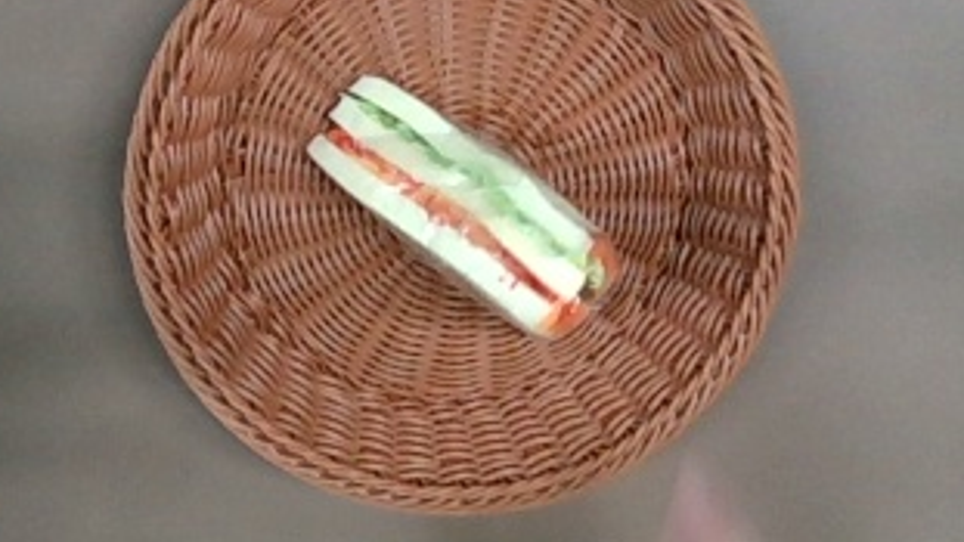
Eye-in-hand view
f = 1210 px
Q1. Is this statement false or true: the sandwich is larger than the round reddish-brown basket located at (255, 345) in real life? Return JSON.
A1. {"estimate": "false"}

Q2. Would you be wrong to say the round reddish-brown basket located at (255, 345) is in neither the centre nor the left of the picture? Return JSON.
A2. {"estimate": "yes"}

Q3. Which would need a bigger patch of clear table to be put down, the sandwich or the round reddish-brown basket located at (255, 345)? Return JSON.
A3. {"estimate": "the round reddish-brown basket"}

